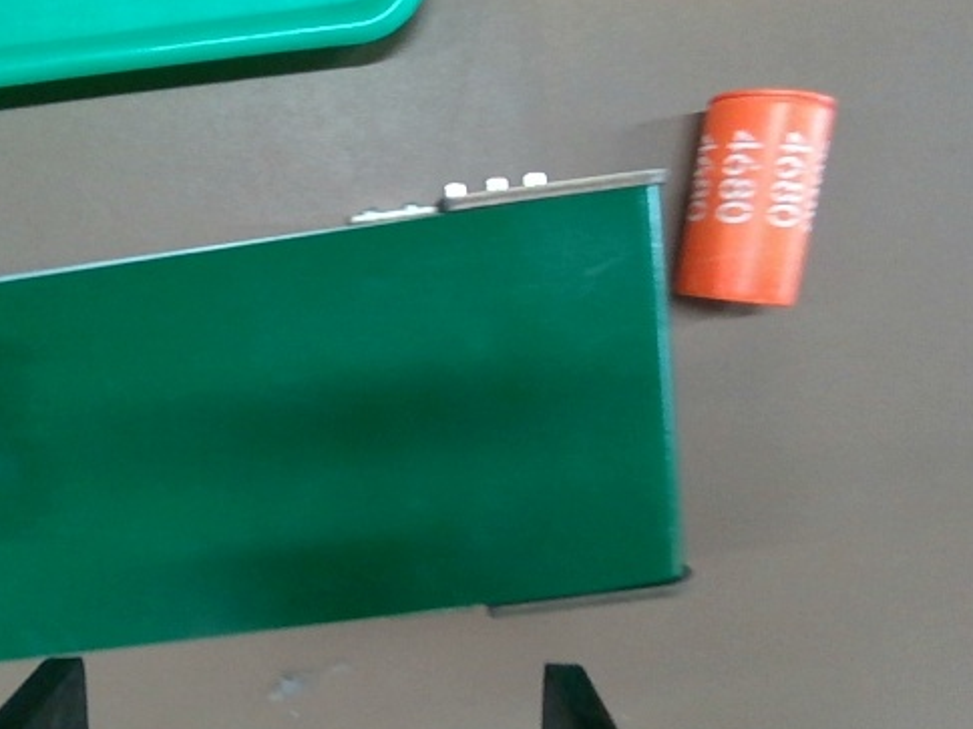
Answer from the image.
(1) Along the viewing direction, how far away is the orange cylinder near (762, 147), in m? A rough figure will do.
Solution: 0.30 meters
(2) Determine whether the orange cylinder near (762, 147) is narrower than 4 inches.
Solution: Yes
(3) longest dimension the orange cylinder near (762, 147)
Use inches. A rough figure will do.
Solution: 3 inches
